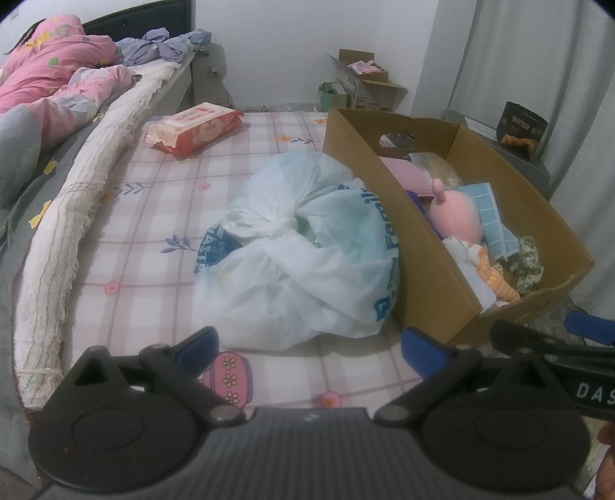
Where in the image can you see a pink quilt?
(50, 77)

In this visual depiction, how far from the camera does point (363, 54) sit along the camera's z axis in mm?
1626

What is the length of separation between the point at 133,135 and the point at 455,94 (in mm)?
1764

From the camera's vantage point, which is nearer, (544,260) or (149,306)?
(149,306)

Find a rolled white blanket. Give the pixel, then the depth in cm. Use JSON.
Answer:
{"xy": [77, 215], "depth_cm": 28.8}

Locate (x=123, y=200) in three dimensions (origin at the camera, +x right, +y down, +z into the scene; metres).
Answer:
(-0.302, -0.100, 0.381)

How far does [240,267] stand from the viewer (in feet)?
0.814

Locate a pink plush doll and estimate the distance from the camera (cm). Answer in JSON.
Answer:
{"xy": [456, 214], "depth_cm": 33.7}

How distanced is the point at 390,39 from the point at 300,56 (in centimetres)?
62.9

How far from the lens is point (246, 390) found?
0.242 m

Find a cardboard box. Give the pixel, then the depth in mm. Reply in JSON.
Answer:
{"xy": [431, 269], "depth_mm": 236}

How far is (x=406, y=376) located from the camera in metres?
0.268

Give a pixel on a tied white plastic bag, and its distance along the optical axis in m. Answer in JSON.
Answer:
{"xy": [304, 250], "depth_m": 0.231}

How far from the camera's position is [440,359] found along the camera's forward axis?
102 millimetres

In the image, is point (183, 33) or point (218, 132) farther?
point (183, 33)

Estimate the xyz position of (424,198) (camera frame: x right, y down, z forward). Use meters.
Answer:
(0.186, -0.106, 0.442)

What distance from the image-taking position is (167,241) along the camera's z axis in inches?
13.62

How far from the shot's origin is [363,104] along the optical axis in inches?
63.71

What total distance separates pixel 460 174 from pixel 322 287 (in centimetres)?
44.9

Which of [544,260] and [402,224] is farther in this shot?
[544,260]

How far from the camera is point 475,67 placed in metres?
1.176

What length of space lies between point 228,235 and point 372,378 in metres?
0.214
